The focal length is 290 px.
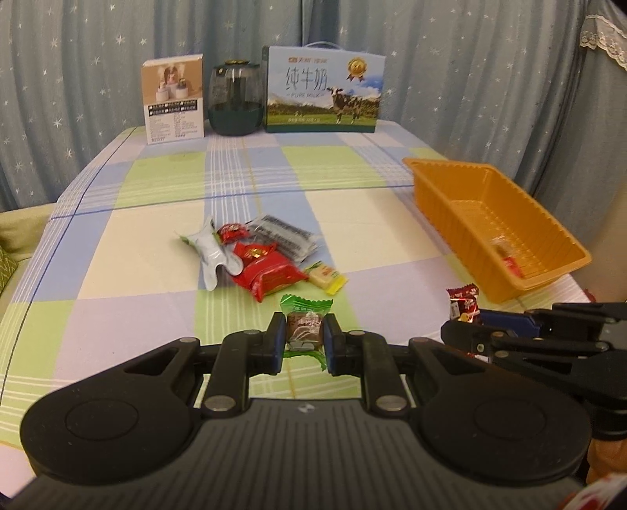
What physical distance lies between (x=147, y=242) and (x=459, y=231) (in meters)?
0.387

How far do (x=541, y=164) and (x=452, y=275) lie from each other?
1332 mm

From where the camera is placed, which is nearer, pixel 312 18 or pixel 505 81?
pixel 312 18

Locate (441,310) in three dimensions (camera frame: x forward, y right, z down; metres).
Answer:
(0.285, 0.146, 0.067)

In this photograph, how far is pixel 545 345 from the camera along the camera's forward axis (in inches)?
3.77

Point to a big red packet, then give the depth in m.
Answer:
(267,271), 0.269 m

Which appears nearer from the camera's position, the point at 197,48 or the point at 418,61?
the point at 197,48

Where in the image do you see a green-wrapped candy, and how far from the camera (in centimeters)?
(305, 324), 14.0 centimeters

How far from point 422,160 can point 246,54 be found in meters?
0.609

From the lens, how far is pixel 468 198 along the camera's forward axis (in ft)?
1.541

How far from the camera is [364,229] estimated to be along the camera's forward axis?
0.383 m

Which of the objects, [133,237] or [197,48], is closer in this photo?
[133,237]

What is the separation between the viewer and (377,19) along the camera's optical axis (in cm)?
65.8

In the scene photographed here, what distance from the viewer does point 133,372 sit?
7.1 centimetres

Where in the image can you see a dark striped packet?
(284, 235)

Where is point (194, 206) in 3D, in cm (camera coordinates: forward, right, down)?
(39.3, -15.8, -5.9)

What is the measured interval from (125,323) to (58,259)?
170 millimetres

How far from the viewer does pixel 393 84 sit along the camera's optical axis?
0.805m

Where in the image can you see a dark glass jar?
(235, 102)

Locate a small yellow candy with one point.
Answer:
[327,277]

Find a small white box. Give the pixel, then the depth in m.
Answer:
[174,104], 0.530 m

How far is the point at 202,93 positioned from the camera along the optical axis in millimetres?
550

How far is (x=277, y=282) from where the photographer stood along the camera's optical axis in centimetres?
27.9
